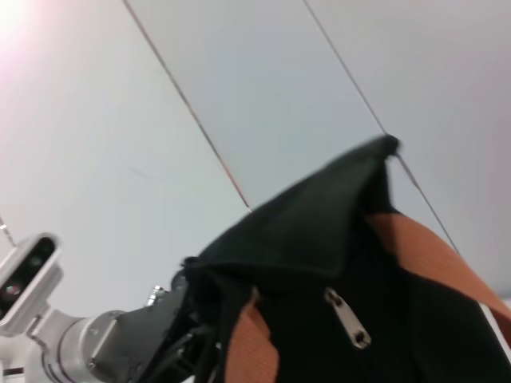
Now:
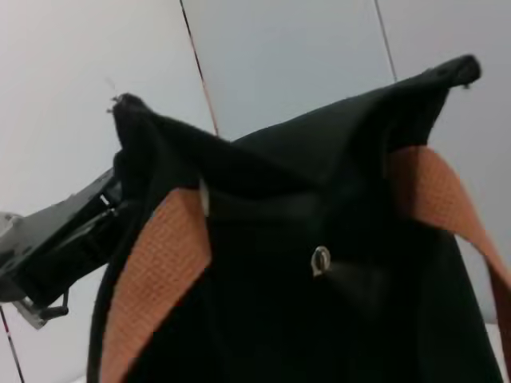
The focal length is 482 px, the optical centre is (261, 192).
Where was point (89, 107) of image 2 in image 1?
[126, 197]
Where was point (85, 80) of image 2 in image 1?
[117, 176]
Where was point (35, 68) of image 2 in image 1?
[74, 177]
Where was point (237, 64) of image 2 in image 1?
[240, 127]
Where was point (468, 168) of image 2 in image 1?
[455, 169]
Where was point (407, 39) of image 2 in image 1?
[373, 77]
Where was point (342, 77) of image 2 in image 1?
[330, 119]
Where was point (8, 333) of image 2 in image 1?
out of view
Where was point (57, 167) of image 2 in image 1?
[111, 255]
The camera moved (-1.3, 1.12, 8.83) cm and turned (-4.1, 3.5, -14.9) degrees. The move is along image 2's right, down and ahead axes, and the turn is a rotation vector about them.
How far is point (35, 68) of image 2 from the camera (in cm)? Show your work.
Same point in image 1: (74, 177)
Lens distortion: small
Corrected for the turn = (74, 177) rotated by (4.1, -3.5, 14.9) degrees = (53, 89)
Shift in y = 89 - 68 = 21 px
Pixels from centre = 89 - 192 = -103 px
Depth = (focal length * move down - pixels from centre * move ahead) / shift = (482 * 1.12 - (-103) * 8.83) / 21 = (539.84 - (-909.49)) / 21 = 1449.33 / 21 = 69.0 cm
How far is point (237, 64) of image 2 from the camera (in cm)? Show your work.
Same point in image 1: (240, 127)
Lens distortion: small
Corrected for the turn = (240, 127) rotated by (4.1, -3.5, 14.9) degrees = (233, 84)
Shift in y = 84 - 64 = 20 px
Pixels from centre = 84 - 192 = -108 px
Depth = (focal length * move down - pixels from centre * move ahead) / shift = (482 * 1.12 - (-108) * 8.83) / 20 = (539.84 - (-953.64)) / 20 = 1493.48 / 20 = 74.7 cm
